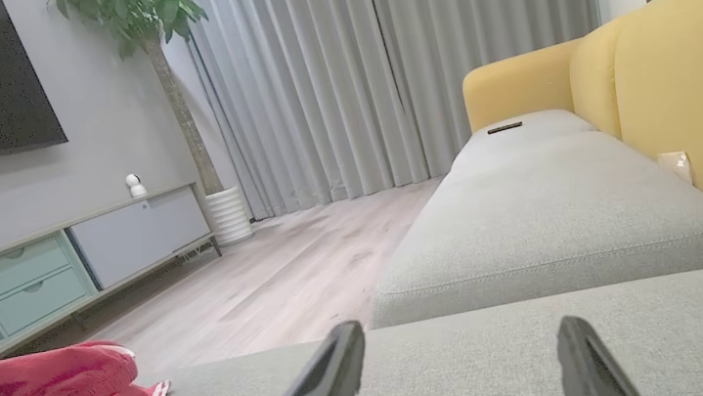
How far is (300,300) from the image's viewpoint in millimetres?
1894

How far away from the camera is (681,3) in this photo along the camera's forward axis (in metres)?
0.856

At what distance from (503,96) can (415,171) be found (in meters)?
1.233

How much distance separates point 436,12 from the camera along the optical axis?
366.3 cm

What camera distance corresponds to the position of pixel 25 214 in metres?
2.704

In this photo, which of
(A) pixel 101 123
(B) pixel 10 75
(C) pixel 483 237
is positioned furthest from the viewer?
(A) pixel 101 123

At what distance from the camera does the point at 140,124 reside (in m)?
3.595

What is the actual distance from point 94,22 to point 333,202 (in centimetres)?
186.9

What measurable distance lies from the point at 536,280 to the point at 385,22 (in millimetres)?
3437

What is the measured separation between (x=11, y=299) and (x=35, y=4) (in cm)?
178.4

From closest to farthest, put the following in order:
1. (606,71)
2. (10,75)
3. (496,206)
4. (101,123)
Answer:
(496,206)
(606,71)
(10,75)
(101,123)

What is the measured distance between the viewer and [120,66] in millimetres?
3592

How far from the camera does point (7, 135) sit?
2.666 m

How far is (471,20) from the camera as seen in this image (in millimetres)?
3600

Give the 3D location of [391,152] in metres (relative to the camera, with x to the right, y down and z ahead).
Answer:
(0.322, -0.356, 3.960)

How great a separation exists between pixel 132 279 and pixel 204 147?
1.305 metres

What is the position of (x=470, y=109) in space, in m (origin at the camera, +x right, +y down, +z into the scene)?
(0.706, -0.528, 2.933)

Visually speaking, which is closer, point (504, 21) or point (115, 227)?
point (115, 227)

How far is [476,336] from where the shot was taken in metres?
0.395

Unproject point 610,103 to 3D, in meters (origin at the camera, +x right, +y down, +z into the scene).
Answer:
(0.842, -0.323, 1.534)

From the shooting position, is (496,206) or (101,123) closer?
(496,206)

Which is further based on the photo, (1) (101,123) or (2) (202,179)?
(2) (202,179)

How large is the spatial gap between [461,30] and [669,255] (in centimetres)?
333.1
